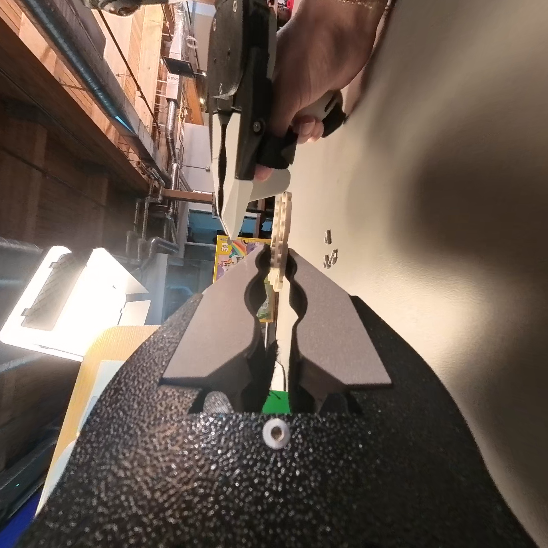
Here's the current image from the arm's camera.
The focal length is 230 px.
depth to pixel <123, 224>: 444 cm.
pixel <34, 541> z-depth: 4 cm.
measured depth of pixel <152, 66>: 486 cm.
camera range to pixel <316, 39>: 15 cm.
depth to pixel <267, 503>: 4 cm.
